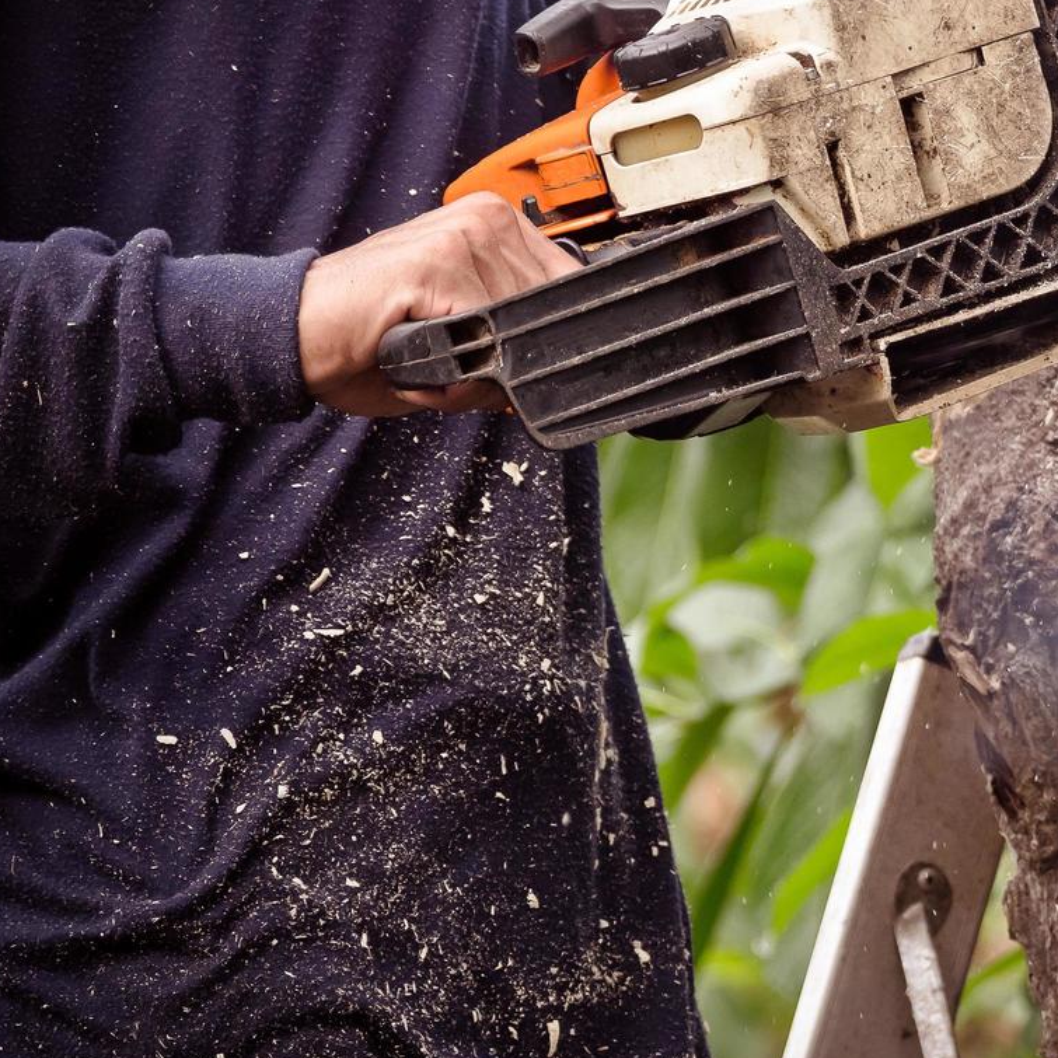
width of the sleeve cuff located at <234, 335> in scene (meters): 0.08
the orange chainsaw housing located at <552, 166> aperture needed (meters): 0.08
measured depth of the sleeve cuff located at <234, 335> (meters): 1.19
